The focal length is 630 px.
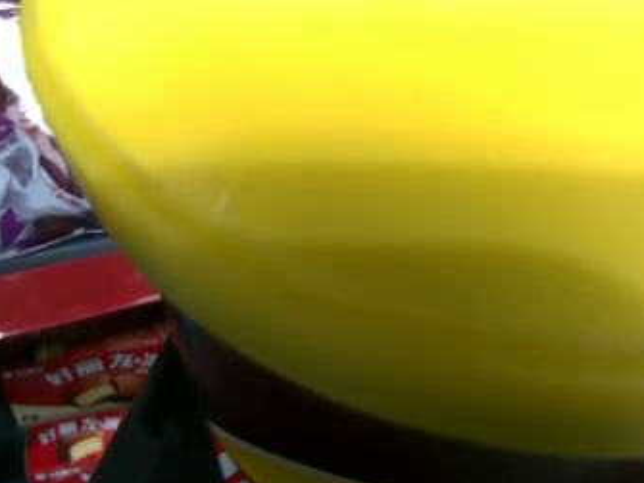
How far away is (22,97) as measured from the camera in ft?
1.208

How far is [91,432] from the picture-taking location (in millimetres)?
648

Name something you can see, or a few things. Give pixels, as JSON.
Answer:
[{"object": "yellow-lidded can", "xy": [487, 170]}]

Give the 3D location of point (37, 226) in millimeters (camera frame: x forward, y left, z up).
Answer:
(387, 173, 9)

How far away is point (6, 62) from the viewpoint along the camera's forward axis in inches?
14.29

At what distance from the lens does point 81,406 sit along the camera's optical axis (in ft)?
2.494

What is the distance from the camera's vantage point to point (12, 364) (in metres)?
0.691

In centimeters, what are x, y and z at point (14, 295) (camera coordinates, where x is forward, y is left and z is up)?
(39.6, 19.2, -3.4)

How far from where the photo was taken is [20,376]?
0.698 m

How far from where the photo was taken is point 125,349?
2.369 ft

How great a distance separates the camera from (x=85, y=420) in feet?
2.150
